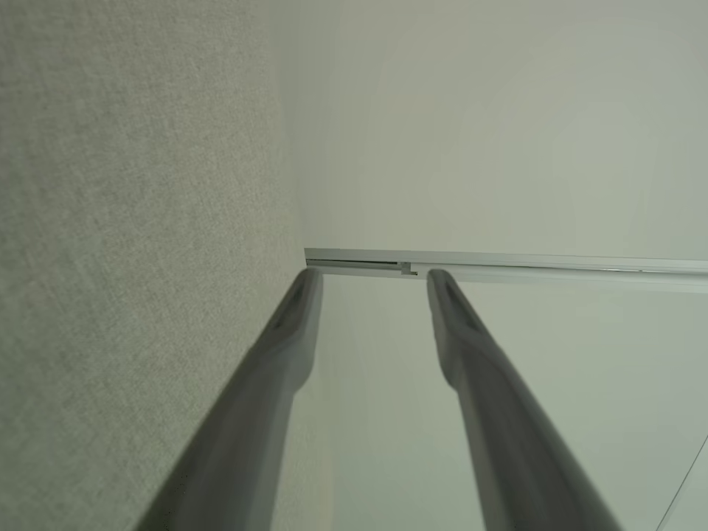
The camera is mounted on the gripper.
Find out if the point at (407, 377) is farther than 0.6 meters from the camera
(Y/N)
Y
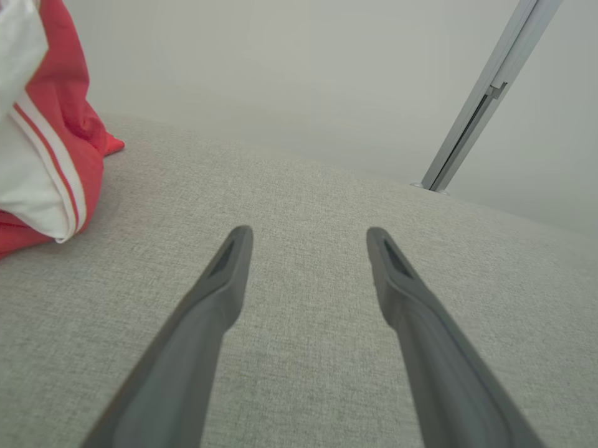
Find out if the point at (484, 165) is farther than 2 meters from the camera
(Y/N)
N
